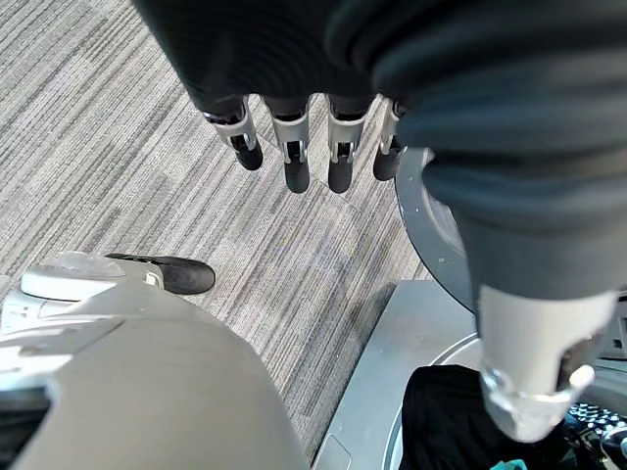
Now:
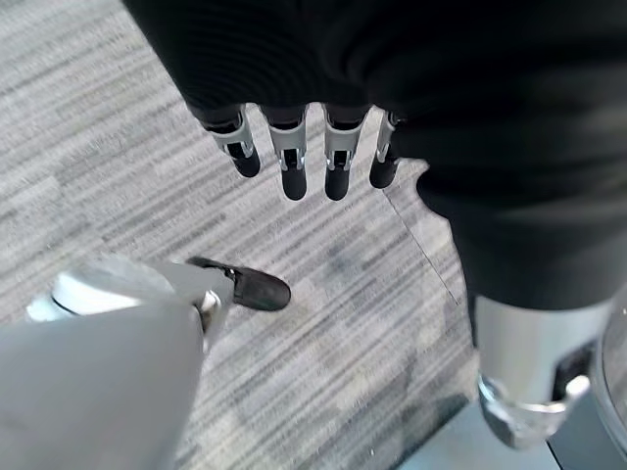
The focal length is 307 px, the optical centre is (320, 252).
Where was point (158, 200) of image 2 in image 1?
[42, 218]
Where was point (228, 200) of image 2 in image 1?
[114, 193]
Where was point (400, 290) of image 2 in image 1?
[311, 219]
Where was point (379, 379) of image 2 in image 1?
[321, 297]
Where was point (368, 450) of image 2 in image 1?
[333, 356]
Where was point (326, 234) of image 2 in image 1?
[226, 193]
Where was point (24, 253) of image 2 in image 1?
out of view
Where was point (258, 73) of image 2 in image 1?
on the gripper
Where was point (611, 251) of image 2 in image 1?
on the gripper
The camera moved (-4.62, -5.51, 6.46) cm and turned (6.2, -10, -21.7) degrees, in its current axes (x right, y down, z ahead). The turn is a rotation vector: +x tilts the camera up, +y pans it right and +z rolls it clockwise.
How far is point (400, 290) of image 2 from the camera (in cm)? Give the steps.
Match in image 1: (311, 219)
Lens distortion: small
Corrected for the turn = (311, 219) rotated by (-6.2, 10, 21.7) degrees = (370, 261)
Shift in x = 370 - 400 = -30 px
Pixels from centre = 370 - 320 = 50 px
Depth = (focal length * move right - pixels from centre * move ahead) / shift = (307 * (-4.62) - 50 * 6.46) / (-30) = (-1418.34 - 323) / (-30) = -1741.34 / (-30) = 58.0 cm
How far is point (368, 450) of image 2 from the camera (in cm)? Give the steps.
Match in image 1: (333, 356)
Lens distortion: small
Corrected for the turn = (333, 356) rotated by (-6.2, 10, 21.7) degrees = (340, 403)
Shift in y = 403 - 450 = -47 px
Pixels from centre = 403 - 252 = 151 px
Depth = (focal length * move down - pixels from centre * move ahead) / shift = (307 * (-5.51) - 151 * 6.46) / (-47) = (-1691.57 - 975.46) / (-47) = -2667.03 / (-47) = 56.7 cm
